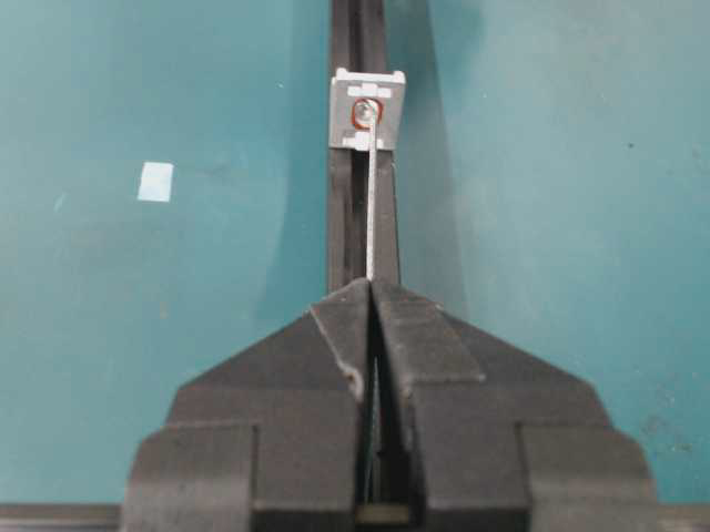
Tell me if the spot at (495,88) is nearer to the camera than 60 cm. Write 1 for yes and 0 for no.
1
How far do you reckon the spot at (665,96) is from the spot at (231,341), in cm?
21.2
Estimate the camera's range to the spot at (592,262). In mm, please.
252
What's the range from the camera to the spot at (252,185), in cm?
25.9
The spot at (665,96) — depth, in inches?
12.0
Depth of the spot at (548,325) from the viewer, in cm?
23.6
